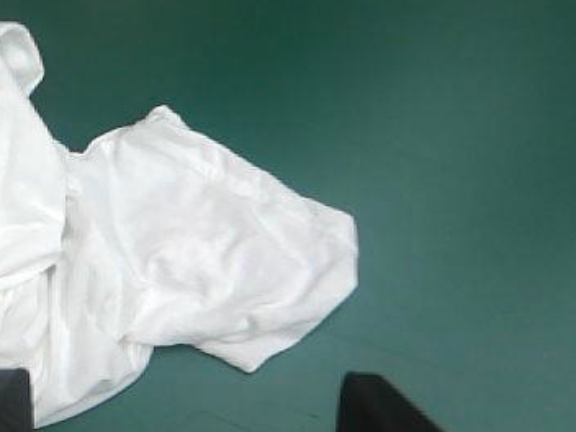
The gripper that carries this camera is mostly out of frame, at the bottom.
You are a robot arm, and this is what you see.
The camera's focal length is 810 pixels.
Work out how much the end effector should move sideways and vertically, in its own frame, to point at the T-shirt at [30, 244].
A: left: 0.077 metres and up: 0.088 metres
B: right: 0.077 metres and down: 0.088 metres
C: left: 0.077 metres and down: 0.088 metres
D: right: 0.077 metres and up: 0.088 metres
C: left: 0.077 metres and down: 0.088 metres

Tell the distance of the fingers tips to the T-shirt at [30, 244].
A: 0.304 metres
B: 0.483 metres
A: 0.304 metres

